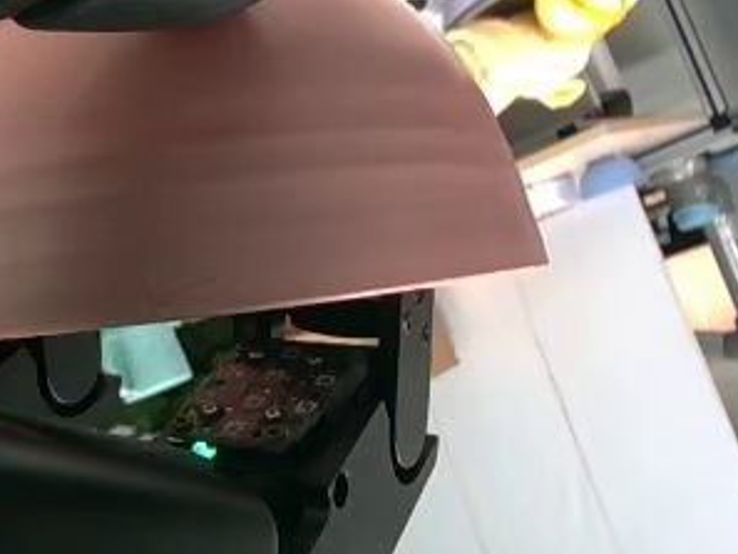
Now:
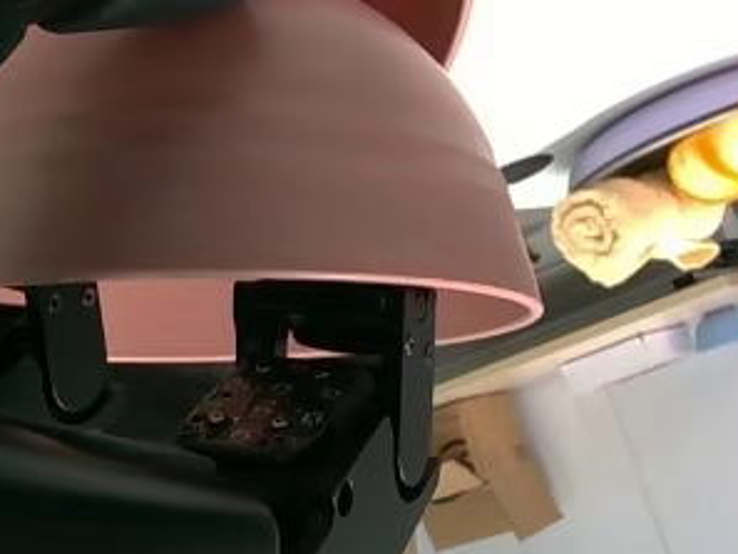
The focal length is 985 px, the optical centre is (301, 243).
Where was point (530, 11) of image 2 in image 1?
out of view
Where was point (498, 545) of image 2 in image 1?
hidden
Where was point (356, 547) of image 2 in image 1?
on the gripper
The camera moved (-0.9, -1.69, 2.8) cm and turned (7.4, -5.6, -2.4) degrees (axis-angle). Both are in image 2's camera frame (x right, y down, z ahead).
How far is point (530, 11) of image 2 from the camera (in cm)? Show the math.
In image 1: out of view, so can't triangulate
Depth ≈ 45.1 cm
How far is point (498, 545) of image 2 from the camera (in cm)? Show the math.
In image 1: hidden, so can't triangulate
Depth ≈ 222.7 cm
